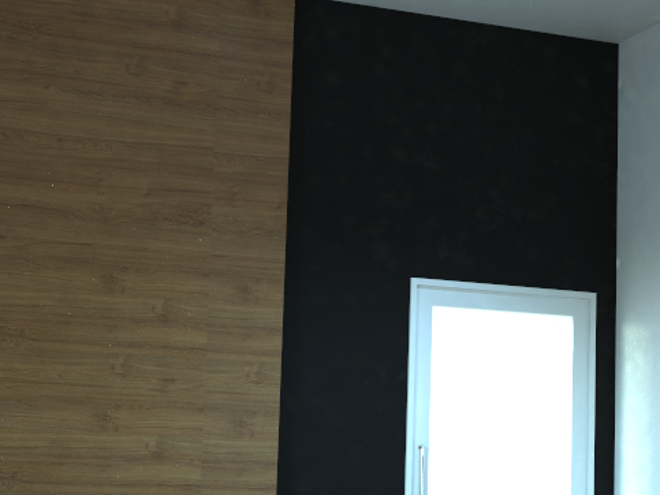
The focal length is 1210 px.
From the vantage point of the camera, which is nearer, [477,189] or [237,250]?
[237,250]

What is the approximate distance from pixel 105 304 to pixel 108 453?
0.77 metres

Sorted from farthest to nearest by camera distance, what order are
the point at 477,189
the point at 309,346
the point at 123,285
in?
the point at 477,189
the point at 309,346
the point at 123,285

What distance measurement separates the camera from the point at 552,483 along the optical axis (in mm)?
7096

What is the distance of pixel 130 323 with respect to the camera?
20.4 feet

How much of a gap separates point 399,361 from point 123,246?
1.70 metres

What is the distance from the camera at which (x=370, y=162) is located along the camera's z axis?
6941 mm

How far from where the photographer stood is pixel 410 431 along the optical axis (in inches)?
267

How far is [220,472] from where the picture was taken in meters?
6.27

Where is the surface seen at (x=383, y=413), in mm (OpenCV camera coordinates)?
(297, 928, 6754)

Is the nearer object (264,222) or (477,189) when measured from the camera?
(264,222)

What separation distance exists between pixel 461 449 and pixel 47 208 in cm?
269

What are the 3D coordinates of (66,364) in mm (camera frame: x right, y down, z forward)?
(-1341, 593, 6067)

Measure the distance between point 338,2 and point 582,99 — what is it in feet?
5.36

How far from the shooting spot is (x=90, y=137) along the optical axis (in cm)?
628

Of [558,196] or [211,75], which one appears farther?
[558,196]

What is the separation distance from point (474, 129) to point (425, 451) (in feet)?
6.25

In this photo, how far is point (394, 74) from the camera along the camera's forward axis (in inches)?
278

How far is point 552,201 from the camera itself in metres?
7.32

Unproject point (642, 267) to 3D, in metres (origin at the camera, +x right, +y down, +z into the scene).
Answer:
(1.81, 0.12, 7.17)

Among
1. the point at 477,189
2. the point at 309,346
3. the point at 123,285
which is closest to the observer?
the point at 123,285

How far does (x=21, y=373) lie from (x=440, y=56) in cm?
305

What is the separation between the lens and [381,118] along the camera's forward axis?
7003 millimetres
